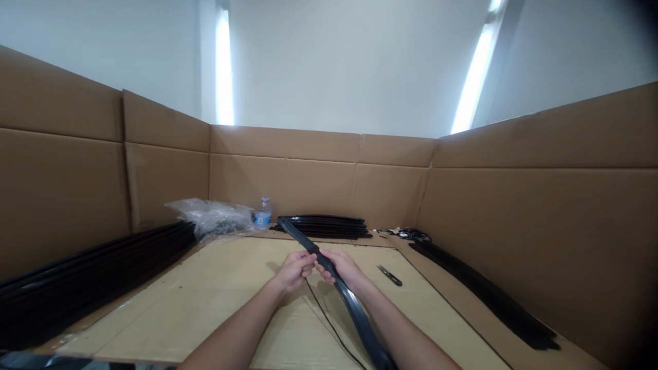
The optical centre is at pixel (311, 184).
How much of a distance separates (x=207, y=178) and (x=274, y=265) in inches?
25.76

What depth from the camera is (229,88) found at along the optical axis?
0.945 meters

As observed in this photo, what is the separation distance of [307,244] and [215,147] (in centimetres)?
74.4

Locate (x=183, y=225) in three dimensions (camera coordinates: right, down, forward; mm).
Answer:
(-451, 192, 571)

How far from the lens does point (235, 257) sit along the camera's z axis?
52.7 cm

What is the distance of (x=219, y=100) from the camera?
0.919 meters

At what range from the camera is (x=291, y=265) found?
366 millimetres

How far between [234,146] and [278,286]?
75.2 cm

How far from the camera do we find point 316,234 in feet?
2.423

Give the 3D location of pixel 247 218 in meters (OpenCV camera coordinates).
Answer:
(-0.287, 0.203, 0.719)

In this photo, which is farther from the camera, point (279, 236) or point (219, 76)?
point (219, 76)

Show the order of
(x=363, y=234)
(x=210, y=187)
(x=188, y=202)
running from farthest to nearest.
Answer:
(x=210, y=187) → (x=363, y=234) → (x=188, y=202)

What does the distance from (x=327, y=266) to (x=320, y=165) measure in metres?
0.561

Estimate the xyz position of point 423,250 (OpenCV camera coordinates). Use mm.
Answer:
(446, 352, 648)

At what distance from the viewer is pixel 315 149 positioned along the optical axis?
30.47 inches

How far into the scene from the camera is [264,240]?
2.156 ft

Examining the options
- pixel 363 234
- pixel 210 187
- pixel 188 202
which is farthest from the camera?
pixel 210 187

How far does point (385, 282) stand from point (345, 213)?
419 mm

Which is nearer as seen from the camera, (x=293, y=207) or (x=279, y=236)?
(x=279, y=236)

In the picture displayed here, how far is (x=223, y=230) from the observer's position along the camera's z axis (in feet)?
2.156

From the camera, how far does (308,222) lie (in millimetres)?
774

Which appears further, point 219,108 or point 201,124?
point 219,108

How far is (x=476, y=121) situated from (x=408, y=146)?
1.623 feet
